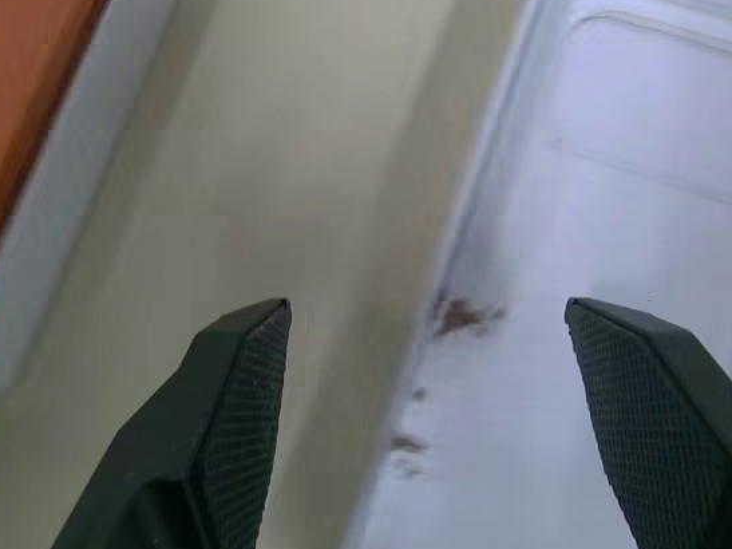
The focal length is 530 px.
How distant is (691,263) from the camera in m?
0.134

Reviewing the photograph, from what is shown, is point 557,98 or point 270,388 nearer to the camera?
point 270,388

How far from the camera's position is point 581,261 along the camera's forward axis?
5.24 inches

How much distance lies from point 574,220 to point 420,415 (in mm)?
64

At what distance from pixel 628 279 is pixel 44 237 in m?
0.145

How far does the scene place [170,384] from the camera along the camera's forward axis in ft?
0.224

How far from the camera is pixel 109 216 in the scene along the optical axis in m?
0.143

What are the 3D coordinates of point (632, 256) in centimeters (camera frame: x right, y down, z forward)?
(6.9, -0.5, 13.4)

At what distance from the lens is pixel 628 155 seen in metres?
0.139

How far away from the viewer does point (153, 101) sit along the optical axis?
15.0 centimetres

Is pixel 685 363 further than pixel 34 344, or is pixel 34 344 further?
pixel 34 344

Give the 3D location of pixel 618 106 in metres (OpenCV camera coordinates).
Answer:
(0.069, -0.046, 0.142)

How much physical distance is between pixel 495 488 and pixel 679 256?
0.076m

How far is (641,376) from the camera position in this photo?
73 mm

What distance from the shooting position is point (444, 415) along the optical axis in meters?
0.126

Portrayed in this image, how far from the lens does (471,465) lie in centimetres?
12.3

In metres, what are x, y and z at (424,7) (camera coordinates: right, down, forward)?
(0.017, -0.079, 0.156)

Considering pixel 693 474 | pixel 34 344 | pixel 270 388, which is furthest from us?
pixel 34 344

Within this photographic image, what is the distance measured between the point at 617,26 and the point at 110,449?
16.0 centimetres

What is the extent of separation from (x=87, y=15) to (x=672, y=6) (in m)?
0.156

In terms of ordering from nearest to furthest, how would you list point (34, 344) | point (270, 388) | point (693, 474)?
point (693, 474) < point (270, 388) < point (34, 344)

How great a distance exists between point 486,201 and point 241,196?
65 mm
